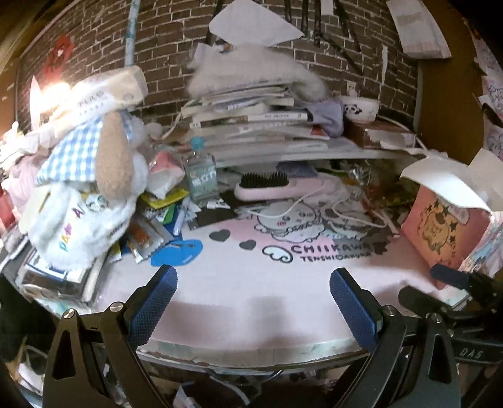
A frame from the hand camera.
Operator: does moving the plush @ (114, 162) to the hairbrush @ (267, 187) mean bringing it closer to the camera or farther from the camera?
Robot: Farther.
Operator: What horizontal direction, left or right, takes the bottle @ (201, 176) to the plush @ (114, 162) in this picture?
Robot: Left.
Operator: Is the bottle @ (201, 176) too broad to fit between fingers with a 3 inches opening? Write 1 for yes and 0 for no.
Robot: 0
Operator: Tell me whether the hairbrush @ (267, 187) is left or right of the plush @ (114, 162) in the image.
Robot: Right.
Operator: If a person carried the bottle @ (201, 176) to the plush @ (114, 162), would they be moving it farther from the camera or closer to the camera?
Robot: Closer.
